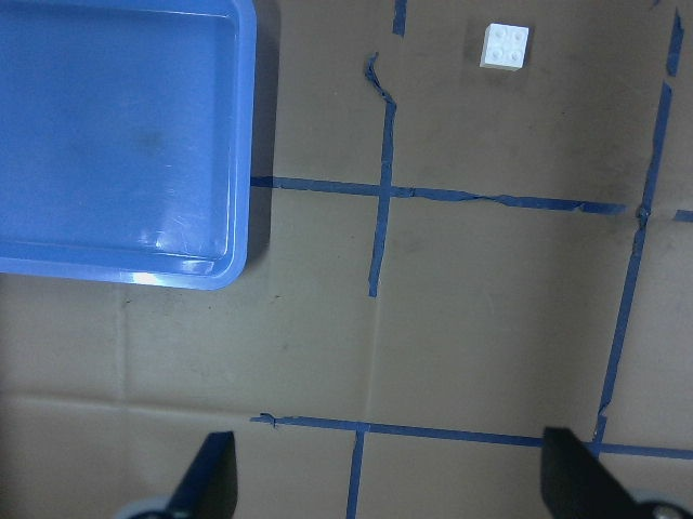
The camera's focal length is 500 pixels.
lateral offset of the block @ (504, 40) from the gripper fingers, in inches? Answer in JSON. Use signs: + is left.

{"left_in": -4.5}

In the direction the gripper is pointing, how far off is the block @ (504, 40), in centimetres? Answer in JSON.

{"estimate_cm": 27.8}

